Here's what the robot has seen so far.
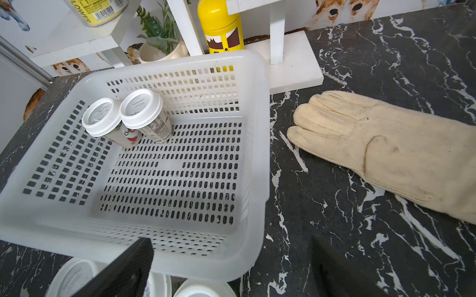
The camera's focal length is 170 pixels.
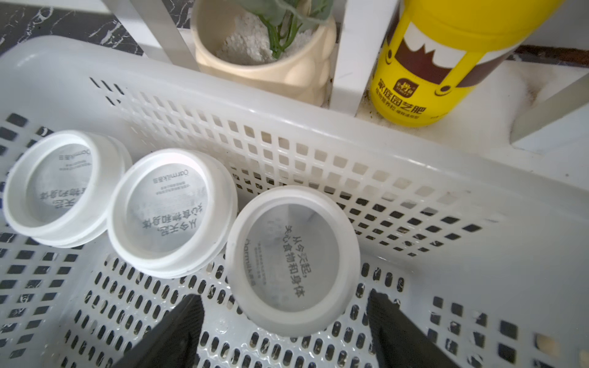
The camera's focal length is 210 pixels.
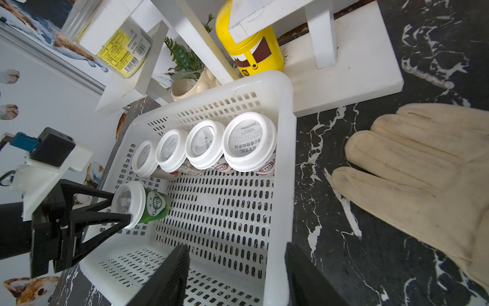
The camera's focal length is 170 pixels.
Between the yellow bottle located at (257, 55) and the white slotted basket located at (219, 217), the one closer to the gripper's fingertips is the white slotted basket.
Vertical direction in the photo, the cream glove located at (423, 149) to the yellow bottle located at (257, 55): up.
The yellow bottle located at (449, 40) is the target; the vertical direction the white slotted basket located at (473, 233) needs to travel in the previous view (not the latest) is up.
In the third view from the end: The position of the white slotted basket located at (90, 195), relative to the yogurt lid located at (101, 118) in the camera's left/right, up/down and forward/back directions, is 1 inch to the left, 5 inches down and 0 inches forward.
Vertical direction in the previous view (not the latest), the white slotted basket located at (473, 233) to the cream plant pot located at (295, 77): up.
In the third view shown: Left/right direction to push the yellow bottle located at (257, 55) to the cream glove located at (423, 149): right.
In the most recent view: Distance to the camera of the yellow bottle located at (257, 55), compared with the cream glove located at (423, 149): farther.
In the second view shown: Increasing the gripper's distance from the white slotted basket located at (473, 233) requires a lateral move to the left.
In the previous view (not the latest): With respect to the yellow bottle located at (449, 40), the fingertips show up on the left side of the frame.
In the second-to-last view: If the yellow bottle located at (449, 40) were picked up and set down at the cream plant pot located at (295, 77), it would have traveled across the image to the left.
